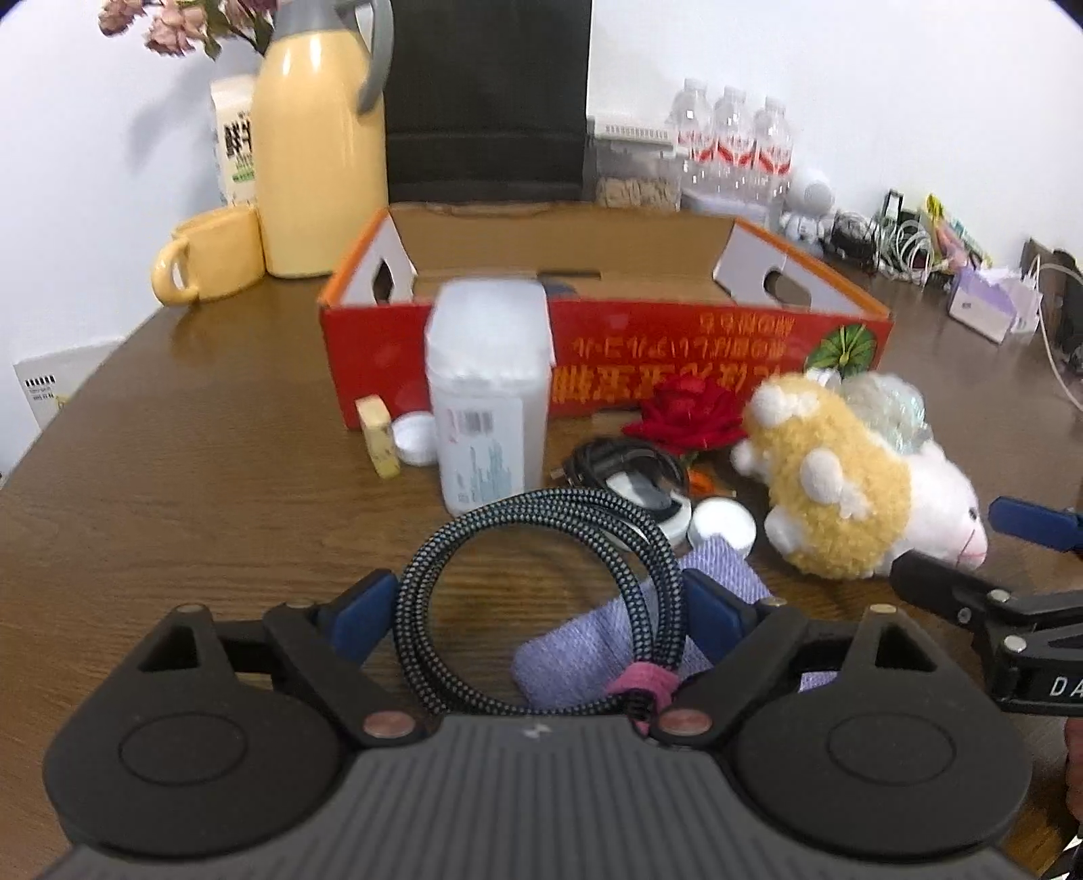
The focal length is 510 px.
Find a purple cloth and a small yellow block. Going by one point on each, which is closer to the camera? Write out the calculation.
Purple cloth: pixel (583, 649), depth ≈ 16.1 cm
Small yellow block: pixel (379, 440), depth ≈ 21.4 cm
Depths: 16.1 < 21.4
Answer: purple cloth
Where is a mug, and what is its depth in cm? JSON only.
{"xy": [210, 254], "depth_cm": 38.6}
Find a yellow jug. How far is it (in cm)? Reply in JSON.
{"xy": [318, 155], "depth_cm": 37.4}
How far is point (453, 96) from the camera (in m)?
0.472
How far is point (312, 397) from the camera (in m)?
0.281
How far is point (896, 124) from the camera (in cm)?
56.1
